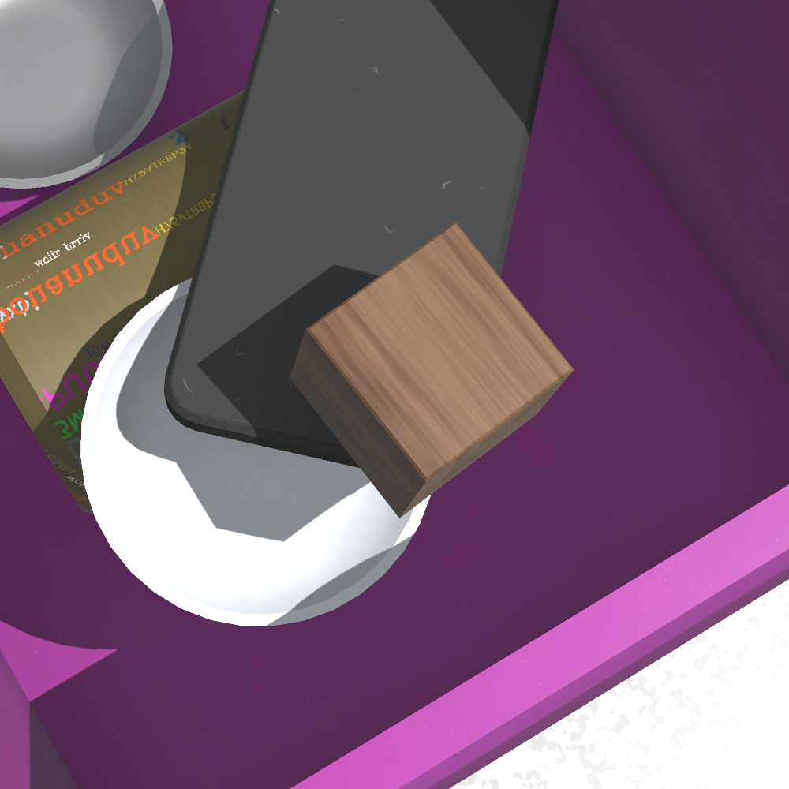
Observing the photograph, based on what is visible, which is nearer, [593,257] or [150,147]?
[150,147]

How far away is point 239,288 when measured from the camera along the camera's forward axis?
51.3cm

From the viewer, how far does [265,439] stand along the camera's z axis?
1.642 feet

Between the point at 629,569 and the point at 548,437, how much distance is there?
46 mm

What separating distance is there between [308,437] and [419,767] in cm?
13.4

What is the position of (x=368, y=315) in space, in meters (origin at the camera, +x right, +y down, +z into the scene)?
(-0.006, -0.018, 0.461)

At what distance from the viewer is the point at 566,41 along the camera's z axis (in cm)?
64.2

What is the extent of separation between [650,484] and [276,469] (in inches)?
5.01

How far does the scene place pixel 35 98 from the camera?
63.7 cm

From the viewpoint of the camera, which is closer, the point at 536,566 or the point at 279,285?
the point at 279,285

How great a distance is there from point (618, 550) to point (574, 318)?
0.071 metres

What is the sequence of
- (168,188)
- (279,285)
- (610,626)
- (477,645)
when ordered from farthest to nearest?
1. (477,645)
2. (168,188)
3. (279,285)
4. (610,626)

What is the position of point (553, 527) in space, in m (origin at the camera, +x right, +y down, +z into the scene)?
(0.047, 0.039, 0.611)

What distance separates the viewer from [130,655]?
1.974 ft

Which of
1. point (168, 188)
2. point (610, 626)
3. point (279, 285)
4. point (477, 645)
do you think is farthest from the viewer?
point (477, 645)

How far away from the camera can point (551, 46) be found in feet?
2.121

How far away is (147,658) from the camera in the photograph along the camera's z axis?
1.973 feet

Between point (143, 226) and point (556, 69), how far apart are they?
0.538 ft

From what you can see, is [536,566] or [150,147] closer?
[150,147]

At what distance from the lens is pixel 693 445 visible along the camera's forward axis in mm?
618

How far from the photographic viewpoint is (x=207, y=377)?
50.3 cm

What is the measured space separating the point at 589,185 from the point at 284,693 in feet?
0.589

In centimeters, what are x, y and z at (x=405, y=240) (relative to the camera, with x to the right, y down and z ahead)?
(0.3, -3.9, 52.2)
